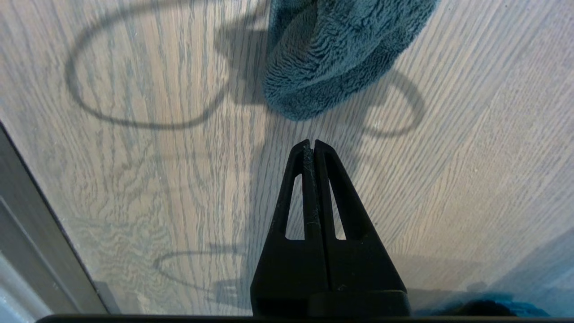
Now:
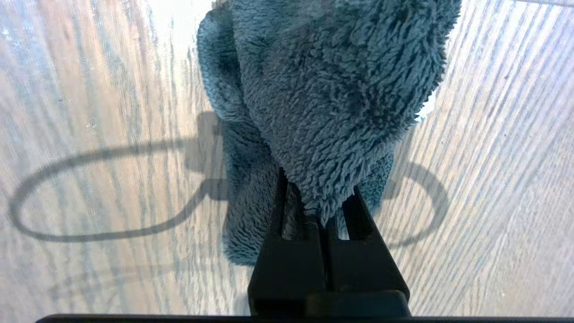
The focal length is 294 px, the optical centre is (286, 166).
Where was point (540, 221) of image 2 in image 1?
[519, 99]
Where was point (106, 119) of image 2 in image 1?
out of view
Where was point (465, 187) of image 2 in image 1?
[461, 59]
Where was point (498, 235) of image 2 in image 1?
[482, 110]
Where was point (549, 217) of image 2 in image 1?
[527, 96]
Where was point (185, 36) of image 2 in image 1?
out of view
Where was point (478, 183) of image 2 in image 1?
[473, 55]
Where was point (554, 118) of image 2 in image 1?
out of view
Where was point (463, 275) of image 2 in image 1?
[446, 148]
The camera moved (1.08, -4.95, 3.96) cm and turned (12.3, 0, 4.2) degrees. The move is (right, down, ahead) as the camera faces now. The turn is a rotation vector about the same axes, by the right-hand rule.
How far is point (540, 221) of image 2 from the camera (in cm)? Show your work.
In image 1: (519, 99)
Lens distortion: small
Corrected for the turn = (519, 99) rotated by (-12.3, 0, -4.2) degrees = (509, 147)
Parallax in y = 147 − 221 = -74 px
Pixels from centre = 147 − 166 = -19 px
Depth = (focal length × move down − pixels from centre × move ahead) ÷ parallax = (294 × (-4.95) − (-19) × 3.96) ÷ (-74) = (-1455.3 − (-75.24)) ÷ (-74) = -1380.06 ÷ (-74) = 18.6 cm
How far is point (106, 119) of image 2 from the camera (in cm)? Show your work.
In image 1: out of view, so can't triangulate
Depth ≈ 14.0 cm
